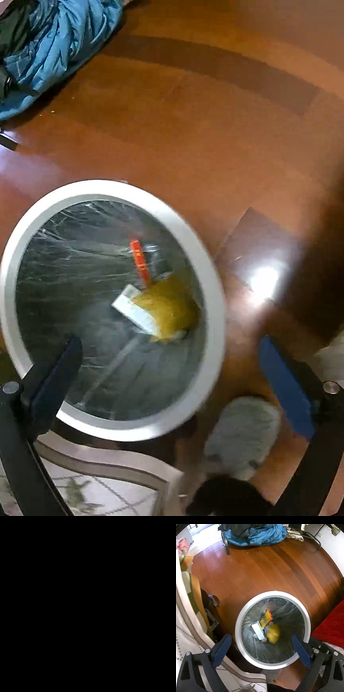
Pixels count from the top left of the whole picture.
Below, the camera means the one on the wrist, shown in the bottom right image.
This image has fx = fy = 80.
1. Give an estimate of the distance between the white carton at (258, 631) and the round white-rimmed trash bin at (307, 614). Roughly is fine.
Roughly 26 cm.
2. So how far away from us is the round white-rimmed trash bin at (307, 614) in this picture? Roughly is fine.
I'd say 23 cm.
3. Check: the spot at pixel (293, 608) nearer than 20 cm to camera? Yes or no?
no
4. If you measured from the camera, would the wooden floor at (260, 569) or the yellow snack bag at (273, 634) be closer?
Looks like the yellow snack bag.
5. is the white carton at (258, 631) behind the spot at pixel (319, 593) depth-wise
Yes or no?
no
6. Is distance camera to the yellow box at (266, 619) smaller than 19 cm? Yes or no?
no
